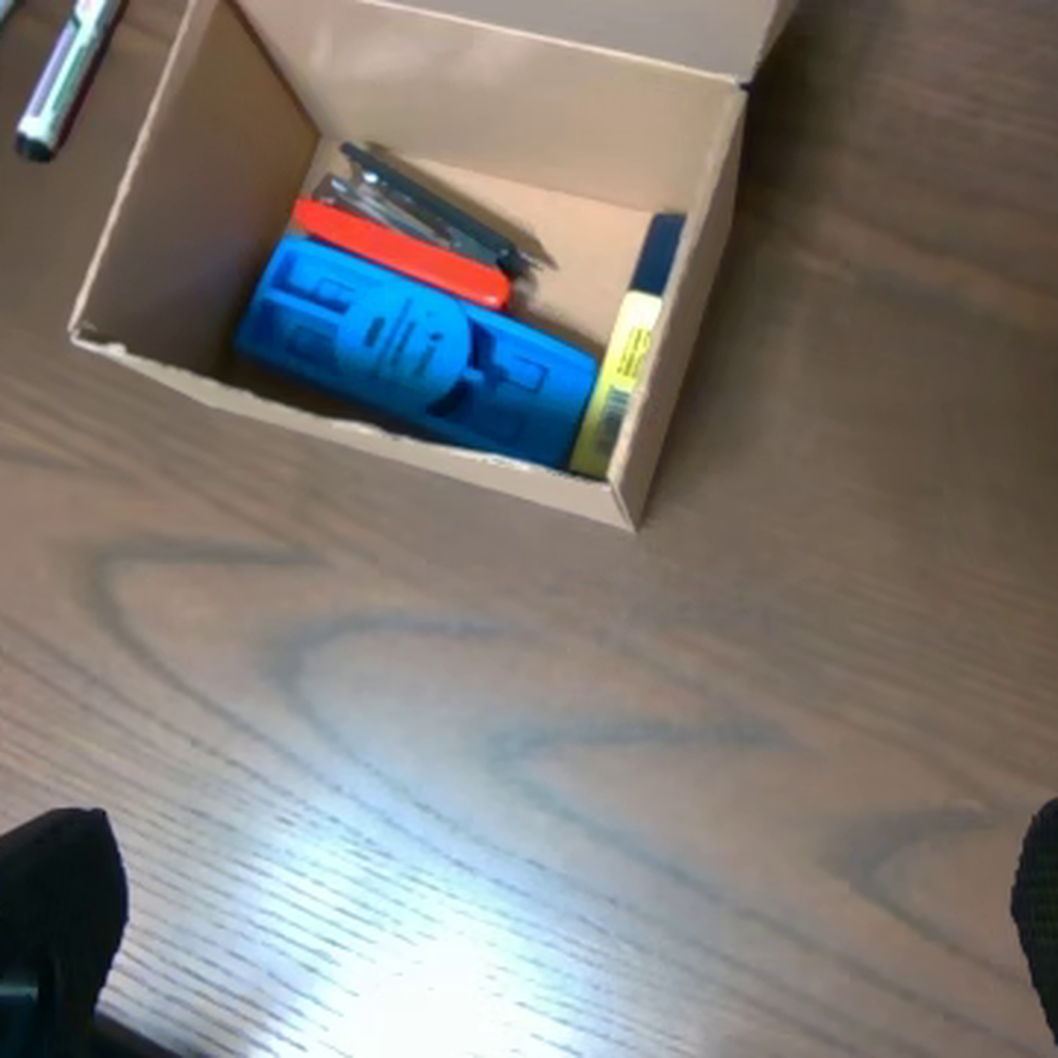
**Swinging the camera right or left: which one points it more away from the blue whiteboard duster? Return JSON.**
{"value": "right"}

**Is the horizontal gap from the blue whiteboard duster to the right edge bigger than half the image width? Return JSON.**
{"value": "yes"}

